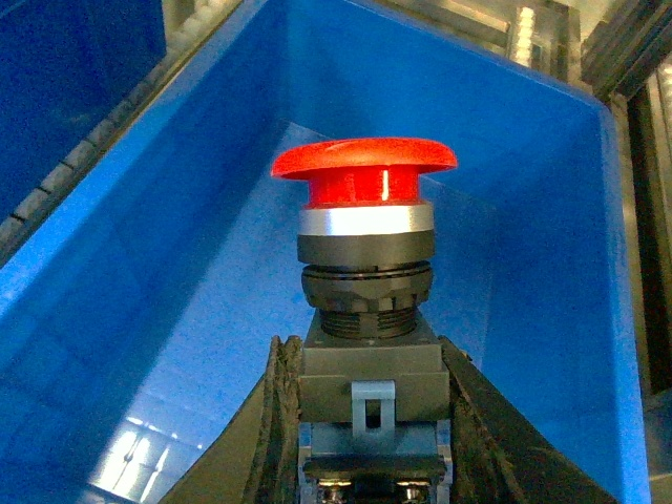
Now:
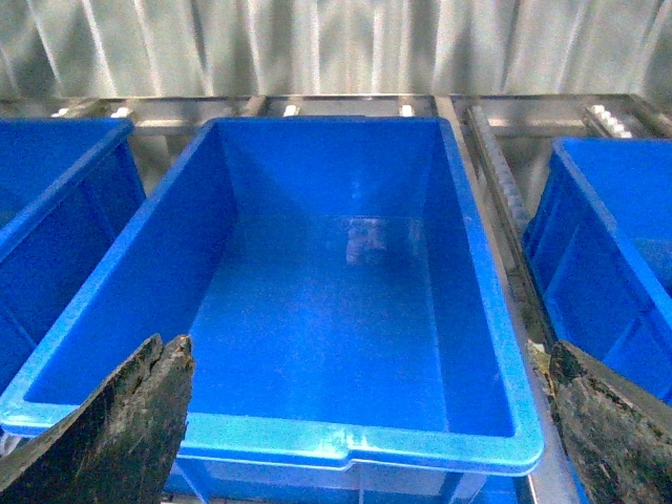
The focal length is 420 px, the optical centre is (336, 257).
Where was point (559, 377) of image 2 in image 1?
on the gripper
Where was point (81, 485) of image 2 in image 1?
on the gripper
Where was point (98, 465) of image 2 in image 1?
on the gripper
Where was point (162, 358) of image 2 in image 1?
on the gripper
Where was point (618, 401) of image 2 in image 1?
on the gripper
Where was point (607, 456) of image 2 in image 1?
on the gripper
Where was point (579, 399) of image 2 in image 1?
on the gripper
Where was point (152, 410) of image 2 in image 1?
on the gripper
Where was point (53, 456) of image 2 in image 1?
on the gripper
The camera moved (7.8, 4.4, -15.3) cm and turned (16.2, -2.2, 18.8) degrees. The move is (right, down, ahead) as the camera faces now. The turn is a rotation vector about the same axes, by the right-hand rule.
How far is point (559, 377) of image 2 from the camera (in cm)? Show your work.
In image 1: it moves with the camera, so can't triangulate
Depth by eye: about 9.3 cm
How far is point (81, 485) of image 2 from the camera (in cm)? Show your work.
In image 1: it moves with the camera, so can't triangulate
Depth by eye: about 6.5 cm
